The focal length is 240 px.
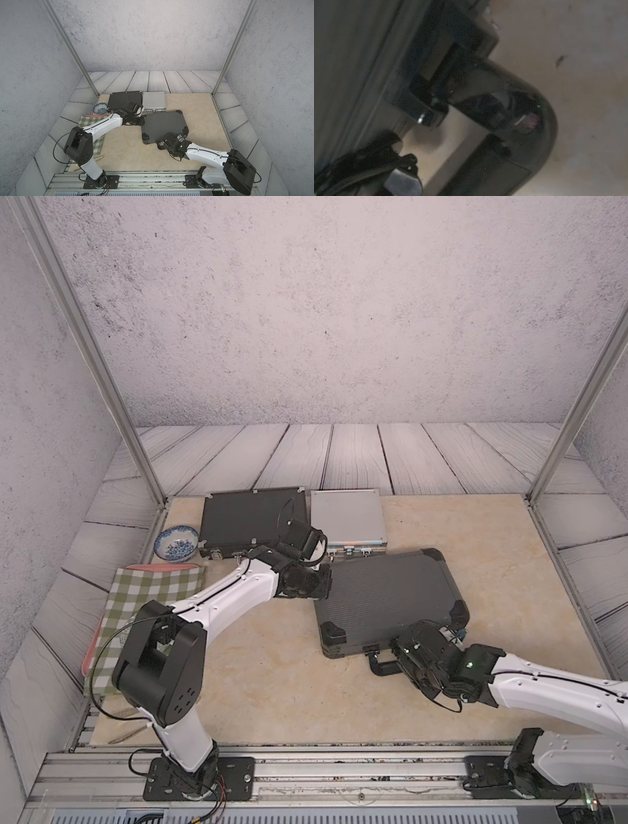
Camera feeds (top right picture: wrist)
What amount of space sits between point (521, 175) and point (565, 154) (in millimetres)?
30

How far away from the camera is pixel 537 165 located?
0.08 meters

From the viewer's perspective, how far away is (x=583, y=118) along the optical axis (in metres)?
0.10

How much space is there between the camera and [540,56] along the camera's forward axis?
0.336ft

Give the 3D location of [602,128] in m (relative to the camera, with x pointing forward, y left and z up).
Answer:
(0.100, -0.049, -0.011)

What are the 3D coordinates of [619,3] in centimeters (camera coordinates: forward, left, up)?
(9.1, -4.9, 2.9)

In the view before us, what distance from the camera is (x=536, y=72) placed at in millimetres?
104

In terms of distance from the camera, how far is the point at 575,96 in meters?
0.10

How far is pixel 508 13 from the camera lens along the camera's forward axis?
0.338 feet

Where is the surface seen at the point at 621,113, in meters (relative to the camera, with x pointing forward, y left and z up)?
(0.097, -0.054, -0.006)

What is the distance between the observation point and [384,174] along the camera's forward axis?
3.68 inches

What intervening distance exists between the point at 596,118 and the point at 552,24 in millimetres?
37

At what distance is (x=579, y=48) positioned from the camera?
0.319 feet

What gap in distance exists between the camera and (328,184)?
0.226 ft
